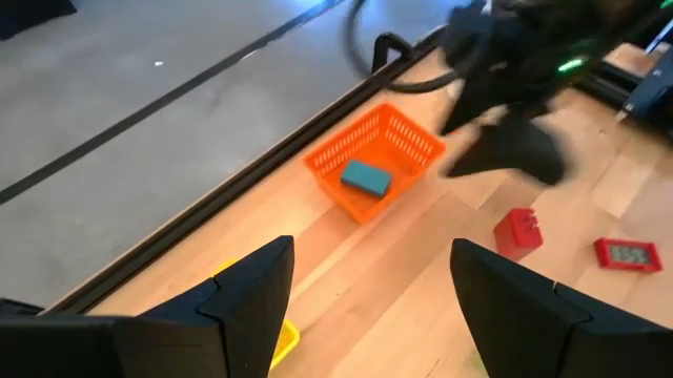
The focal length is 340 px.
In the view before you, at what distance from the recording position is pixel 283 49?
1961 mm

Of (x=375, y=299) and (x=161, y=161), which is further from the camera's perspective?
(x=161, y=161)

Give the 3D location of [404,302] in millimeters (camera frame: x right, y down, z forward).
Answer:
(75, 128, 393)

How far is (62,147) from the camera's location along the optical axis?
1593mm

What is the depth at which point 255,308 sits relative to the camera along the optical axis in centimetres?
7.3

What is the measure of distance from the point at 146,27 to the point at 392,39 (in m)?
2.094

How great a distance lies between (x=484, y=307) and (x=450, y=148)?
17.74 inches

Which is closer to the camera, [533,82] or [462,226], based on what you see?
[533,82]

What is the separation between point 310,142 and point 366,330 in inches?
10.80

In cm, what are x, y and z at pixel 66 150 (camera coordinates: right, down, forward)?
(-128.2, -19.7, 158.2)

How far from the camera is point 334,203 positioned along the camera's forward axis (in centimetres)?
46.0

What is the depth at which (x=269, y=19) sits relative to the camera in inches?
83.01

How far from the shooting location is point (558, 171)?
0.232m

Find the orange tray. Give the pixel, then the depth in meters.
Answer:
(376,163), 0.492 meters

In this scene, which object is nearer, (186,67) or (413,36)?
(186,67)

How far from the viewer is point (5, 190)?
146.9cm

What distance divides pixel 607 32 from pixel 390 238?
0.952 ft

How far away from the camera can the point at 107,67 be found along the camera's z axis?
1.880 meters
